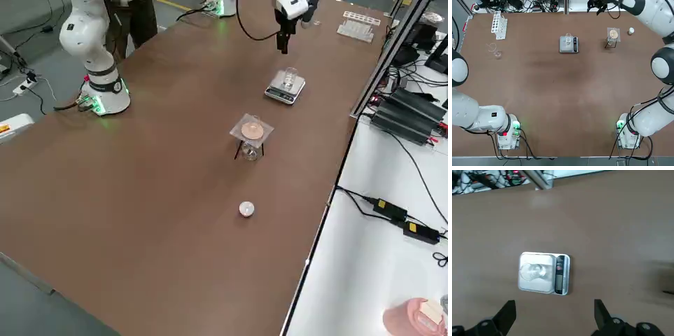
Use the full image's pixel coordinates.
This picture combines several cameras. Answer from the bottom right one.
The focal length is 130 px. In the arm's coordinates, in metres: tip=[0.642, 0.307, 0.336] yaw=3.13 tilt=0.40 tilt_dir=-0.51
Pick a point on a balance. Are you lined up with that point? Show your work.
Balance: at (560, 275)
Spot straight below the gripper: (595, 275)
Error right in the picture ≈ -0.118 m
Error up in the picture ≈ 0.000 m
Picture right, in the arm's axes = (cos(yaw), sin(yaw)) = (cos(3.13), sin(3.13)) = (-1.000, 0.012)
Picture up, in the arm's axes = (-sin(yaw), cos(yaw)) = (-0.012, -1.000)
Move = error right · picture right + error up · picture up = -0.118 · (-1.000, 0.012) + 0.000 · (-0.012, -1.000) = (0.118, -0.001) m
Goal = tip + move = (0.642, 0.307) + (0.118, -0.001) = (0.760, 0.306) m
Length of the move = √(0.118² + (-0.001)²) = 0.118 m
Lined up (within 0.02 m)? 0.118 ≥ 0.02, so no
